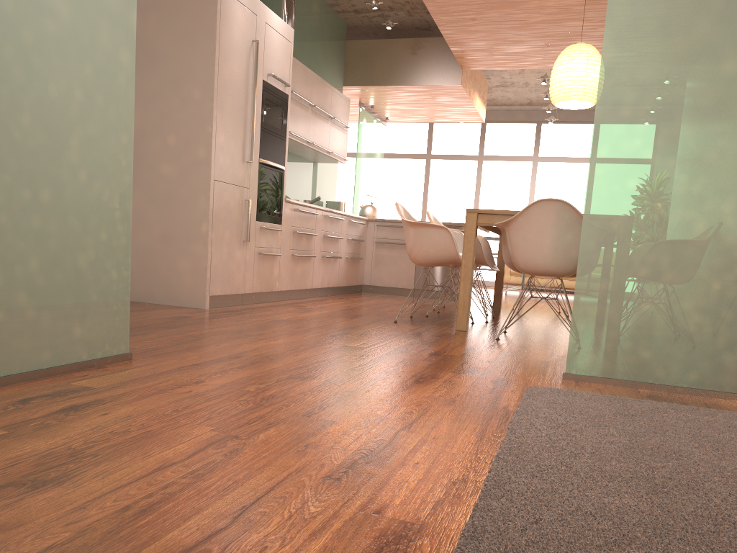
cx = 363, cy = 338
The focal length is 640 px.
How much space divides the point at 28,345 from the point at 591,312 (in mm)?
2103

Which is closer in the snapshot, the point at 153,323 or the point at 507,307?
the point at 153,323

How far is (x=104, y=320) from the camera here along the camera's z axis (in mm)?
2291

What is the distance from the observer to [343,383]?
2.29 metres

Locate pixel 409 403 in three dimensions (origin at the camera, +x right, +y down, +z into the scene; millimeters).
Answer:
(146, 211, 2048)

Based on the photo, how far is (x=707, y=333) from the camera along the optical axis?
2.52 m

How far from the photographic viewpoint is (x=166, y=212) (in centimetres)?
451

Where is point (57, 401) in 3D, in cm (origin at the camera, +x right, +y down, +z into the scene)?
(-85, 18, 177)

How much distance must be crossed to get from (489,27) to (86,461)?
20.7 ft

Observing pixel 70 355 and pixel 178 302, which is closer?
pixel 70 355

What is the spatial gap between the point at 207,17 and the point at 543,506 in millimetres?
4161

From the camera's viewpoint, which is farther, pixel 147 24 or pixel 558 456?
pixel 147 24

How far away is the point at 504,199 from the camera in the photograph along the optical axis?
12092mm

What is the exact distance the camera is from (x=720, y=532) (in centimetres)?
113

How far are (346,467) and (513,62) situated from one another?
7.15m

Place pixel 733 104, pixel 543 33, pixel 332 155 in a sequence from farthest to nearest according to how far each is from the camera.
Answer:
1. pixel 332 155
2. pixel 543 33
3. pixel 733 104

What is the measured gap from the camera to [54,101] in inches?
77.6

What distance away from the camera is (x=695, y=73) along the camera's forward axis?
7.99ft

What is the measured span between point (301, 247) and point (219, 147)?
5.32ft

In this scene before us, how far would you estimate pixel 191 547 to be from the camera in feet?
3.21

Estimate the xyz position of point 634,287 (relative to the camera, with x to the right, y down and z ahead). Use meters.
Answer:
(1.10, -0.21, 2.58)

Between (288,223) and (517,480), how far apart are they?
4.58 meters

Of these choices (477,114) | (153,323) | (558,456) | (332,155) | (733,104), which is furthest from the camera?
(477,114)
